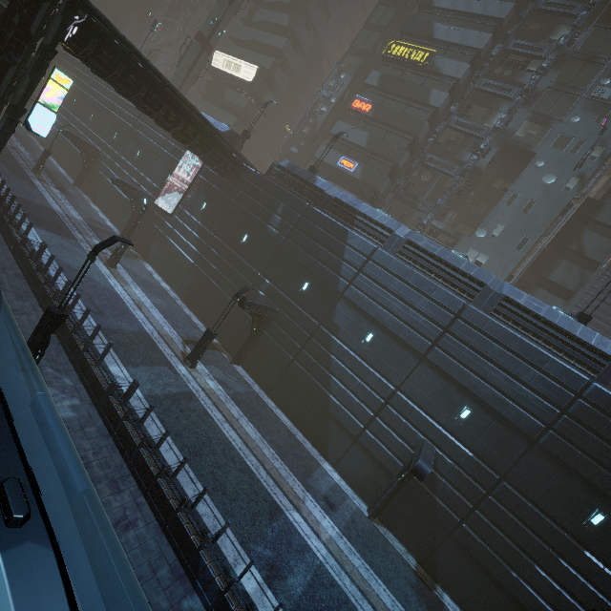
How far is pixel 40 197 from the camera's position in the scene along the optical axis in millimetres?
25047

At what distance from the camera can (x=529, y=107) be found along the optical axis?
27.9m

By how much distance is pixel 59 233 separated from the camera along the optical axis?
21.5 m

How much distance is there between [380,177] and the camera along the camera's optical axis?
29719mm

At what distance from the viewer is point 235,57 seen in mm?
43500

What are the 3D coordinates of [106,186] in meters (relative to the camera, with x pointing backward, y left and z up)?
(-32.31, 21.05, 12.57)

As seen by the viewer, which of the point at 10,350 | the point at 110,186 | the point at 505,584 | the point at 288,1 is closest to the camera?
the point at 10,350

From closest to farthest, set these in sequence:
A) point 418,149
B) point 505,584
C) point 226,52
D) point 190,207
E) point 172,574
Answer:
point 172,574 → point 505,584 → point 190,207 → point 418,149 → point 226,52

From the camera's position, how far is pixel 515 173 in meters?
31.2

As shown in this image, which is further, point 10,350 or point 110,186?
point 110,186

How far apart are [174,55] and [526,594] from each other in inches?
3134

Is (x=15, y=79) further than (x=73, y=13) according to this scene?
Yes

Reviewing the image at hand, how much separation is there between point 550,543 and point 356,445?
905cm

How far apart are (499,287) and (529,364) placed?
4156mm

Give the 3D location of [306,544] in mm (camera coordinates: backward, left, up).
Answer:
(-11828, -55, -9259)

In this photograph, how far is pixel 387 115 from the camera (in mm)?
30500

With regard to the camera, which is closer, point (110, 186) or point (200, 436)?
point (200, 436)

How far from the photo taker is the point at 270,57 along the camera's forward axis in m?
41.6

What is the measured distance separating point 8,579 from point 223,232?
23.7m

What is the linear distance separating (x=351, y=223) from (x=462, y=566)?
19216 millimetres

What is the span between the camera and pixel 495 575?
45.2 ft

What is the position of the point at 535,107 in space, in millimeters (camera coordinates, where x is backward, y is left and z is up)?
(-27844, -20926, 18055)

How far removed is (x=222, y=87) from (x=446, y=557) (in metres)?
56.5
